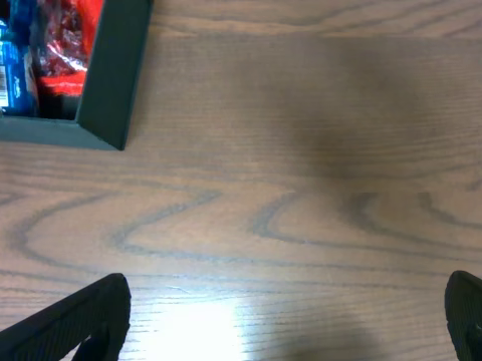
How far away along the pointing direction is the box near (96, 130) from the gripper fingertips in cm? Roughly is fine. Answer in JSON.
Answer: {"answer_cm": 20}
Find the left/right offset of the box relative to the tips of the gripper. (Unit: cm) Roughly is fine. Answer in JSON. Positive means right.
Answer: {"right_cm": -16}
